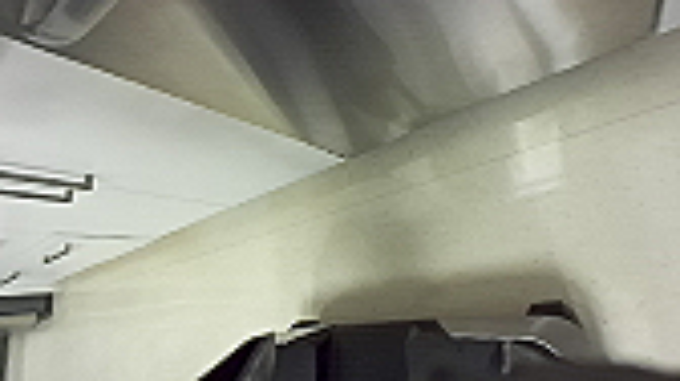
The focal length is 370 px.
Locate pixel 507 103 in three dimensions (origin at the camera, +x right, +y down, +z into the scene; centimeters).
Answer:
(38.1, -19.7, 83.1)

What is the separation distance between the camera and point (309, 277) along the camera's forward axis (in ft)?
3.562

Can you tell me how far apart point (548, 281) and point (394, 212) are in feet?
1.220

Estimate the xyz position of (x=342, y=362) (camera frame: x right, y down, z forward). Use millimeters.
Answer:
(5, 336, 714)

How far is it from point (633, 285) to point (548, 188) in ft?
0.743

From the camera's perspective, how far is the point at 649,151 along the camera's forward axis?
68.6 cm

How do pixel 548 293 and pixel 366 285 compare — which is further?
pixel 366 285

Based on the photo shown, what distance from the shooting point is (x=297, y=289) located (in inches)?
43.56

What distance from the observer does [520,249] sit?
77.9 centimetres

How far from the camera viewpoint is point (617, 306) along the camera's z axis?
674mm

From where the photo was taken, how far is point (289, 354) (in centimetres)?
74.6

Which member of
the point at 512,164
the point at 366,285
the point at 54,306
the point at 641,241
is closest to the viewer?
the point at 641,241

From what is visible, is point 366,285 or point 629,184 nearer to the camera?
point 629,184

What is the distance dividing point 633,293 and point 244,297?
1046mm

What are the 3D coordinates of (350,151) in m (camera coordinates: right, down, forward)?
(0.026, -0.094, 0.899)

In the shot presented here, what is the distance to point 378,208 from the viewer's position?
98.4 centimetres

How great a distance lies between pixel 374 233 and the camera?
0.978 meters

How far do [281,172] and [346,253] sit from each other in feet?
0.941

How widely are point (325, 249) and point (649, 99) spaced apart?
0.806 meters

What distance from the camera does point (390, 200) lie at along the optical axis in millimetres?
966

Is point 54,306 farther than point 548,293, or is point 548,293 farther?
point 54,306

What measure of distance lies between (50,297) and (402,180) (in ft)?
7.992

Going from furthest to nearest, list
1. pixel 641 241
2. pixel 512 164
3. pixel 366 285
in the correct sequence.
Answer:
pixel 366 285, pixel 512 164, pixel 641 241
